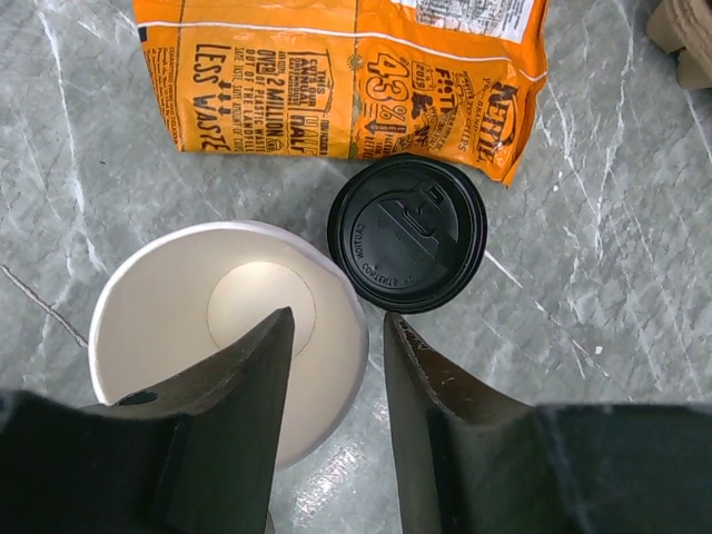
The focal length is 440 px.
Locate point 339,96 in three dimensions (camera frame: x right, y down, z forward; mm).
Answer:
(-8, -99, 247)

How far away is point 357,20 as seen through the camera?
245mm

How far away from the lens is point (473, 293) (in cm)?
30.3

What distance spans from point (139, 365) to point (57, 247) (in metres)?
0.16

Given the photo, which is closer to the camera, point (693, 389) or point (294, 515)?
point (294, 515)

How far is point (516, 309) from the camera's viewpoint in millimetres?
307

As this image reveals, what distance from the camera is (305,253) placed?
0.482 feet

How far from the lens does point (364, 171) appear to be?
0.25m

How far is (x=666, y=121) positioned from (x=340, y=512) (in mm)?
366

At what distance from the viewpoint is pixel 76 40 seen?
0.881ft

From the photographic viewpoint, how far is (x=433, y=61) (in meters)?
0.26

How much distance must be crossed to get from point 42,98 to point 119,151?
5.5 centimetres

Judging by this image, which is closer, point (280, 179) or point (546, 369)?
point (280, 179)

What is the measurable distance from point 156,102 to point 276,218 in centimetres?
10.5

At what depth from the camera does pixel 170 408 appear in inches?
2.71

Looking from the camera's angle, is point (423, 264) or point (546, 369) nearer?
point (423, 264)

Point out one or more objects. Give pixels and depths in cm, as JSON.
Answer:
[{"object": "table", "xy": [601, 334], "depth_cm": 31.6}, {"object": "takeout coffee", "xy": [406, 231], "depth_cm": 26.5}, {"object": "orange snack bag", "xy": [334, 78], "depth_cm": 24.6}, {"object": "lidless cup", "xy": [167, 323], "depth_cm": 18.1}]

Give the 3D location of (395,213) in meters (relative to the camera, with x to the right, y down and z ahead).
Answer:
(0.025, -0.034, 0.261)
